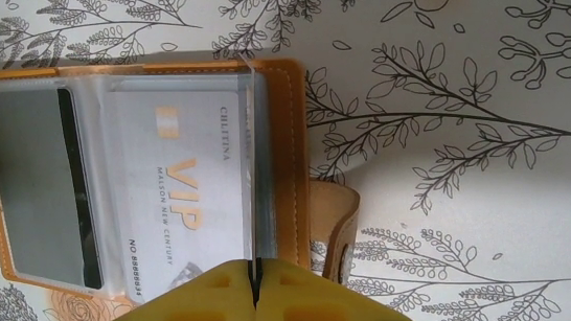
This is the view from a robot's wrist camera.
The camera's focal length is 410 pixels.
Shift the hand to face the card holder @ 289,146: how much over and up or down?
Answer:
Right: 12mm, up: 11mm.
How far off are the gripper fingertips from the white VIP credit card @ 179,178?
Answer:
59mm.
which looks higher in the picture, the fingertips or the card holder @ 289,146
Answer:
The card holder @ 289,146.
